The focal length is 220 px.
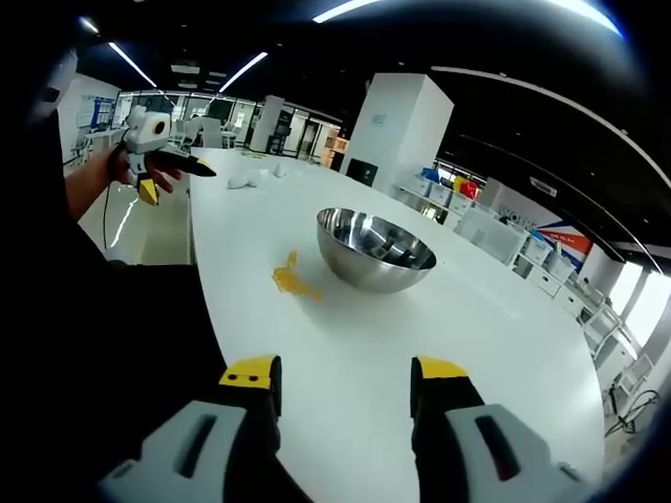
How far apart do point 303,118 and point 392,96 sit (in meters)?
3.552

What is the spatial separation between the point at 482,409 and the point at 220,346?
222 mm

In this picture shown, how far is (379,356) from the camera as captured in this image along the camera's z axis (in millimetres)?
240

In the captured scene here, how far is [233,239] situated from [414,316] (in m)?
0.342

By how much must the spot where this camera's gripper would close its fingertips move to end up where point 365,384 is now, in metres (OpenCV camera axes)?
(0.008, 0.082, 0.073)

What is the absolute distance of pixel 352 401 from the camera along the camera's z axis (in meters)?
0.177

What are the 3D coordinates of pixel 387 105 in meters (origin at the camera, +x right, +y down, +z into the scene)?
(0.626, -2.269, 2.819)

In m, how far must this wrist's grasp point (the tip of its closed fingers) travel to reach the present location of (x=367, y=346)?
0.138

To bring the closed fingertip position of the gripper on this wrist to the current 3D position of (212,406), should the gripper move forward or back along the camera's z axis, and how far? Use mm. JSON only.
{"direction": "back", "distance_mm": 73}

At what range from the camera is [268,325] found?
0.232 m

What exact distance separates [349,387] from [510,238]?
1.514 meters

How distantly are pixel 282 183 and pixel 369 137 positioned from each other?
2826 millimetres

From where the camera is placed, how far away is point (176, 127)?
3498mm

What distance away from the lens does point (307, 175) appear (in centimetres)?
120.1

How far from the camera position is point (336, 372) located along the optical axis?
0.205 metres

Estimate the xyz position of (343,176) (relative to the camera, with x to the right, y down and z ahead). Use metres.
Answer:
(-0.026, -0.586, 1.638)

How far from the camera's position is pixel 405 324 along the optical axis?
310 mm

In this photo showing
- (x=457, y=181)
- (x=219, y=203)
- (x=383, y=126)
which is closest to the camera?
(x=219, y=203)

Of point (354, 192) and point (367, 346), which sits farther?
point (354, 192)

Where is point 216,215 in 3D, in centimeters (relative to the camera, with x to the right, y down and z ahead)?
(-28.8, -8.2, 42.3)

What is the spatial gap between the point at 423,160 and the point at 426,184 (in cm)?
87.2

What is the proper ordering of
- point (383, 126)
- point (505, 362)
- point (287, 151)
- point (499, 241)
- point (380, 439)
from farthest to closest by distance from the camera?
point (287, 151)
point (383, 126)
point (499, 241)
point (505, 362)
point (380, 439)

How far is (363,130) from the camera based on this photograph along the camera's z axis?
10.517 feet

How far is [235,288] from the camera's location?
0.262 metres

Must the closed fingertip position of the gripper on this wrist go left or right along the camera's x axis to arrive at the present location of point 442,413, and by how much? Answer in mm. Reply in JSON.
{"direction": "right", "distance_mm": 22}

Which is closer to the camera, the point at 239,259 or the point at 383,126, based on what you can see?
the point at 239,259

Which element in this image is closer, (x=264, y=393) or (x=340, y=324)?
(x=264, y=393)
